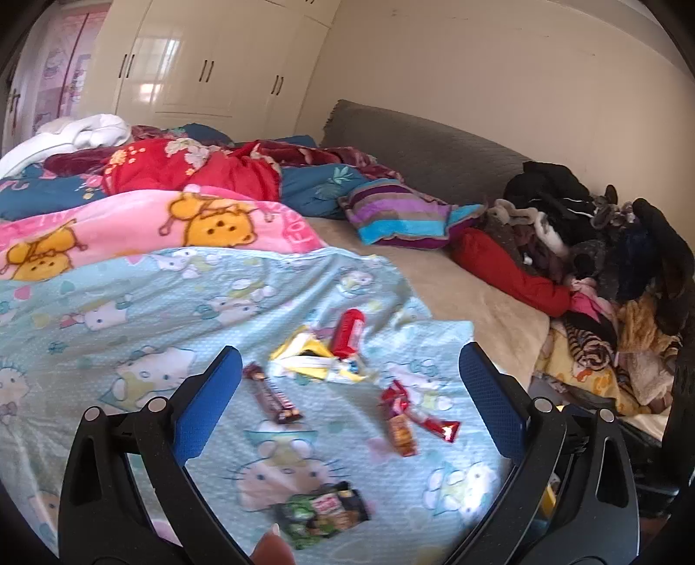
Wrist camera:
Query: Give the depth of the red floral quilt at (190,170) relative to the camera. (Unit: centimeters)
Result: That's 57.8 cm.
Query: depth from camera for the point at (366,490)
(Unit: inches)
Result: 7.7 in from the camera.
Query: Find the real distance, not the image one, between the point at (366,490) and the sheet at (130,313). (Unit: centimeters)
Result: Looks like 35.6 cm.
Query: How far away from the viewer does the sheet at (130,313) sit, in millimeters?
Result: 270 mm from the camera.
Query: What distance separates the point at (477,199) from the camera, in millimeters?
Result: Close to 1392 mm.
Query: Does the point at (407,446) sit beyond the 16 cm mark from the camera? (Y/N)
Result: Y
